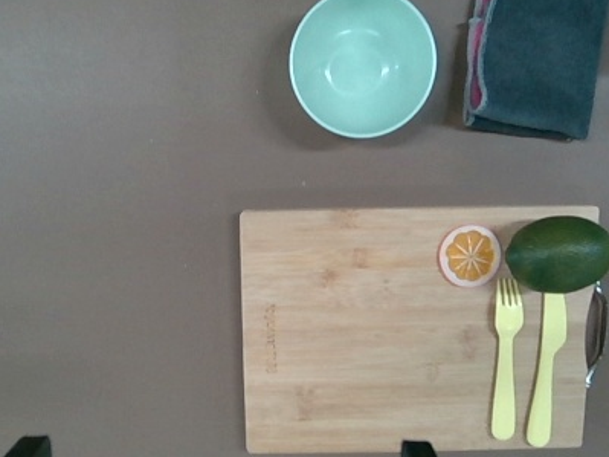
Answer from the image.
<question>What's the z-distance of the spot at pixel <180, 3> from the camera? No need to be exact.</question>
<answer>Close to 21 in.</answer>
<question>Length of the straight line joining the spot at pixel <165, 379> and the spot at pixel <582, 418>? No need to be exact.</question>
<answer>~16 in</answer>
<question>Looking at this photo, what's the depth of the spot at pixel <582, 418>? No need to be exact.</question>
<answer>I'd estimate 23 in.</answer>
<question>Looking at this photo, what's the depth of the spot at pixel <165, 379>? No need to be exact.</question>
<answer>The spot at pixel <165, 379> sits about 23 in away.</answer>
<question>Let me know the depth of the spot at pixel <87, 413>. No need to be exact.</question>
<answer>I'd say 23 in.</answer>
<question>Give the depth of the spot at pixel <331, 335> relative to the camera. No need to be exact.</question>
<answer>It's about 22 in away.</answer>
<question>Tell me how far into the scene the spot at pixel <596, 309> sits, measured from the camera. No need to be exact.</question>
<answer>23 in or so.</answer>
<question>Camera-to-spot at pixel <544, 32> range? No need to be exact.</question>
<answer>That's 21 in.</answer>
